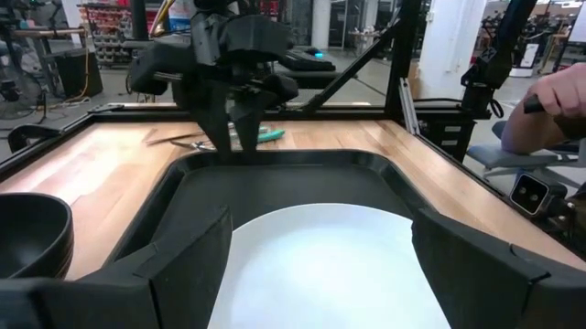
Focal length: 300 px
(1) 30 centimetres forward along the gripper axis — would that still leave it short of the bowl at (x=35, y=214)?
Solution: no
(2) Should the hand be moved left or right to match up with the bowl at (x=35, y=214)?
Solution: Left for the bowl at (x=35, y=214).
